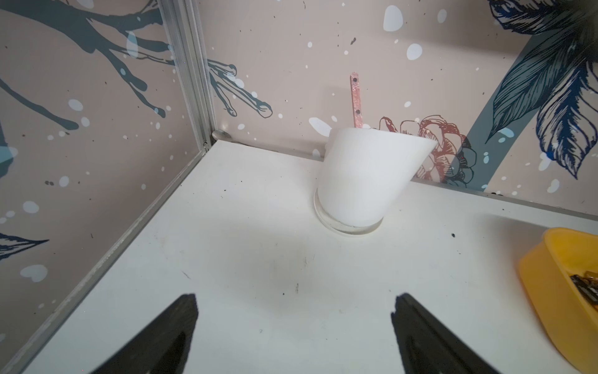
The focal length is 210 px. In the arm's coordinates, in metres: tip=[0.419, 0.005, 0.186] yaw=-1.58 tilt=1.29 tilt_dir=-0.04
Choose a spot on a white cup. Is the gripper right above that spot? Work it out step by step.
White cup: at (365, 174)
Spot straight below the gripper: (280, 370)
Gap right in the picture ≈ 0.089 m
Gap up in the picture ≈ 0.155 m
Picture right, in the arm's axes = (cos(yaw), sin(yaw)) = (cos(-1.58), sin(-1.58)) = (-0.009, -1.000)
Picture up, in the arm's axes = (-sin(yaw), cos(yaw)) = (1.000, -0.009)
Move = gap right * picture right + gap up * picture up = 0.089 * (-0.009, -1.000) + 0.155 * (1.000, -0.009) = (0.154, -0.090) m
Target = tip + move = (0.419, 0.005) + (0.154, -0.090) = (0.573, -0.085) m
Length of the move = sqrt(0.154^2 + (-0.090)^2) = 0.178 m
Lined up (within 0.02 m)? 0.178 >= 0.02, so no
